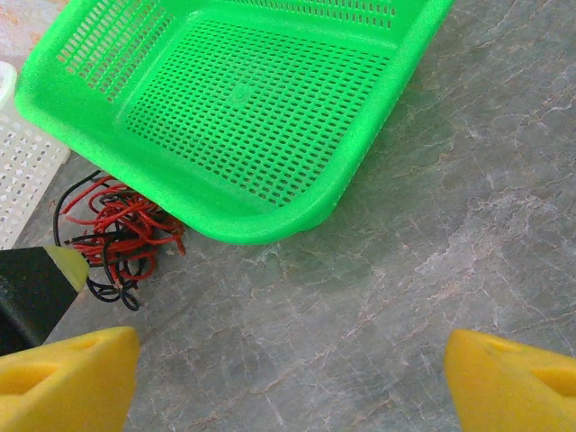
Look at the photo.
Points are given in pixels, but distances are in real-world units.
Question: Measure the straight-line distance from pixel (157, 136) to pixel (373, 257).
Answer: 10.6in

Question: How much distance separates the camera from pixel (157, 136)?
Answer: 15.2in

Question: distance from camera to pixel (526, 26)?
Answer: 11.3in

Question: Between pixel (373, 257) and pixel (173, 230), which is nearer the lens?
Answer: Pixel (373, 257)

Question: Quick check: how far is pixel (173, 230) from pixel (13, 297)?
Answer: 5.9in

